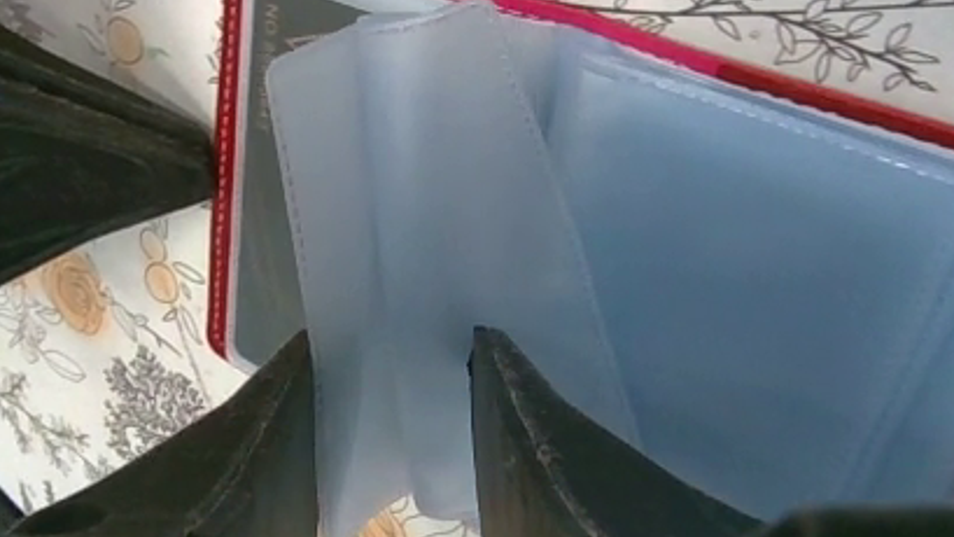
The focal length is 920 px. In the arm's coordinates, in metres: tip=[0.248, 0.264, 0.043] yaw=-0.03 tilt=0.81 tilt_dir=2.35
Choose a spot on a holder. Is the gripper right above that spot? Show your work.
Holder: at (663, 36)
Spot straight below the gripper: (436, 327)
Error right in the picture ≈ 0.029 m
Error up in the picture ≈ 0.050 m
Picture right, in the arm's axes = (cos(yaw), sin(yaw)) = (cos(-0.03), sin(-0.03)) = (1.000, -0.030)
Picture up, in the arm's axes = (-sin(yaw), cos(yaw)) = (0.030, 1.000)
Move = error right × picture right + error up × picture up = 0.029 × (1.000, -0.030) + 0.050 × (0.030, 1.000) = (0.031, 0.049) m
Goal = tip + move = (0.248, 0.264) + (0.031, 0.049) = (0.279, 0.313) m
Length of the move = √(0.031² + 0.049²) = 0.058 m
Lined up (within 0.02 m)? 0.058 ≥ 0.02, so no
